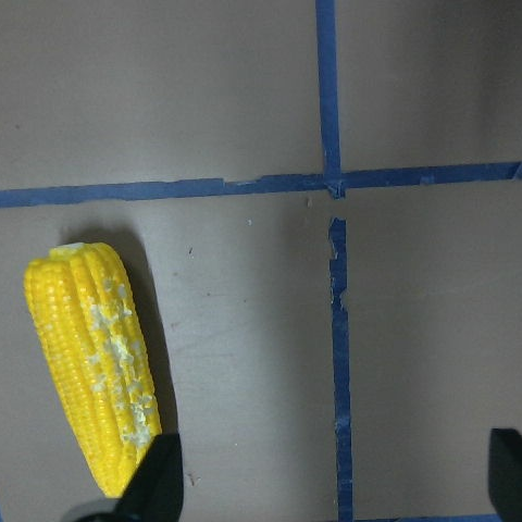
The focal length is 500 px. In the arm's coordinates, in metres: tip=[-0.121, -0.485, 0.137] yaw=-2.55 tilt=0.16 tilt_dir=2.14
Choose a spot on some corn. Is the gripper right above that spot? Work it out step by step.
Corn: at (77, 287)
Where the gripper would land: (313, 294)
Error right in the image ~ -0.121 m
Error up in the image ~ 0.020 m
Image right, in the arm's axes = (cos(yaw), sin(yaw)) = (cos(-2.55), sin(-2.55)) = (-0.830, -0.558)
Image up, in the arm's axes = (-sin(yaw), cos(yaw)) = (0.558, -0.830)
Move = error right * image right + error up * image up = -0.121 * (-0.830, -0.558) + 0.020 * (0.558, -0.830) = (0.112, 0.051) m
Target = tip + move = (-0.121, -0.485) + (0.112, 0.051) = (-0.009, -0.434) m
Length of the move = sqrt(0.112**2 + 0.051**2) = 0.123 m
Lined up (within 0.02 m)? 0.123 >= 0.02, so no
